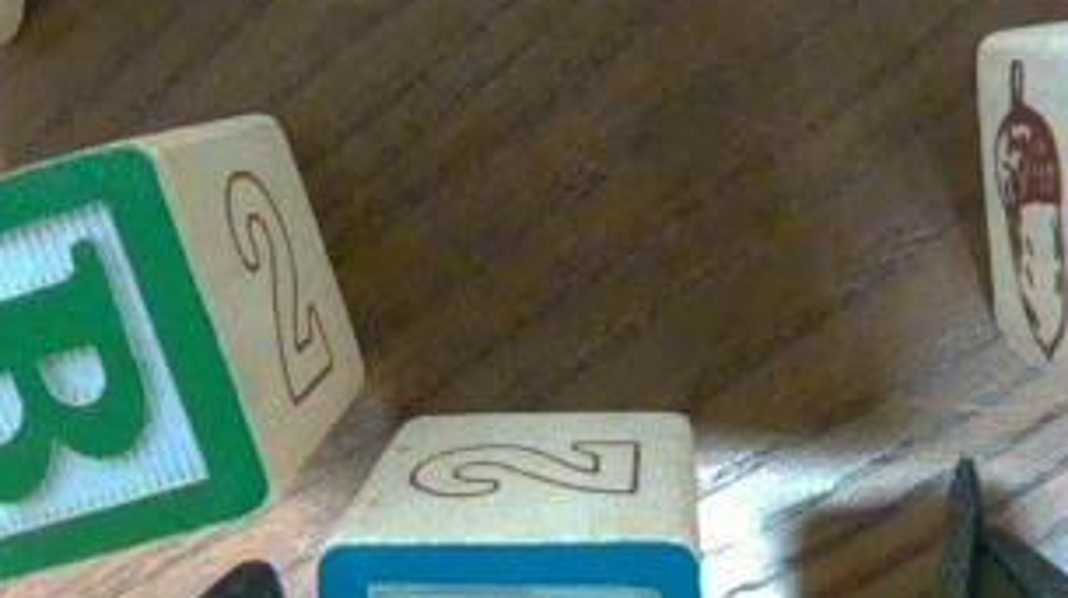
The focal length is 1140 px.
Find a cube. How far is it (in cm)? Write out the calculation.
Position in the image: (89, 316)
Opposite edges: (34, 170), (156, 535)
Span in the image = √((156 − 34)² + (535 − 170)²) = 385 px
Real span ≈ 2.9 cm
Depth = focal length × real span ÷ span in the image = 1140 × 2.9 ÷ 385 = 8.6 cm
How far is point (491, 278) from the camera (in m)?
0.114
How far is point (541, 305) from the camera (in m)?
0.114
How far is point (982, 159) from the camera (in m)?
0.109
